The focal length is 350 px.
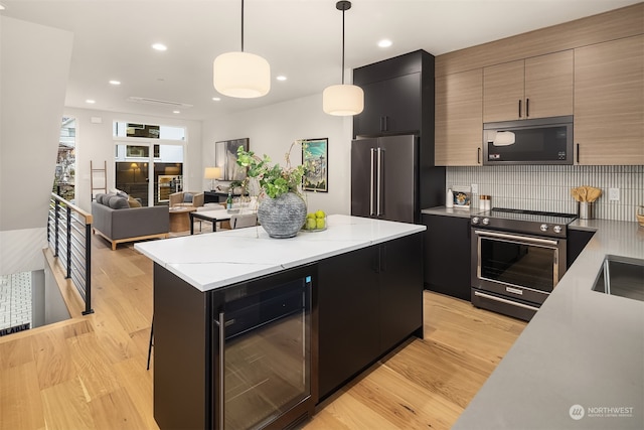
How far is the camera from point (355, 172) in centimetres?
414

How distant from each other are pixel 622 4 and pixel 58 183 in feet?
31.5

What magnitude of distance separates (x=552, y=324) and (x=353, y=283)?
1199 mm

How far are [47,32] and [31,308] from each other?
4.08m

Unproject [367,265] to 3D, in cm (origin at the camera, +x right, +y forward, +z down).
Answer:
(29, 220, 32)

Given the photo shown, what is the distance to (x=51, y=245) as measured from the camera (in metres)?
5.49

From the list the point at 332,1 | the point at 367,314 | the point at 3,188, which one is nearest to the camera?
the point at 367,314

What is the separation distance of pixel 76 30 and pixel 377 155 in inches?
126

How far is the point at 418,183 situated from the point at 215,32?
2.50m

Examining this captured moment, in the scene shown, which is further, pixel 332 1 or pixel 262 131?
pixel 262 131

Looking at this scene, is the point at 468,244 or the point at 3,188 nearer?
the point at 468,244

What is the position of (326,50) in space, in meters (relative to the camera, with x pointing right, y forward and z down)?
(0.05, 3.73, -1.76)

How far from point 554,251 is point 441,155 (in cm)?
149

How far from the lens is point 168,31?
332cm

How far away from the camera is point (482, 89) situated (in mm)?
3469

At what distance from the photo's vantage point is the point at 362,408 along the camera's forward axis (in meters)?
1.98

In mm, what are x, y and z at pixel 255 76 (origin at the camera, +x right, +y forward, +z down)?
(-357, 1857, -741)

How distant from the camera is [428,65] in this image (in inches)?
147

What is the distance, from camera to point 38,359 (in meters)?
2.43

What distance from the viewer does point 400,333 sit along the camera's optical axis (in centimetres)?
257

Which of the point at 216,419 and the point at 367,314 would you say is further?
the point at 367,314

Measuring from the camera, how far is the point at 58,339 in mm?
2705

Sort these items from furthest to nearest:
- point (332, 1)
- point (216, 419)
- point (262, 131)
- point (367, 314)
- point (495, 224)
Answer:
point (262, 131), point (495, 224), point (332, 1), point (367, 314), point (216, 419)
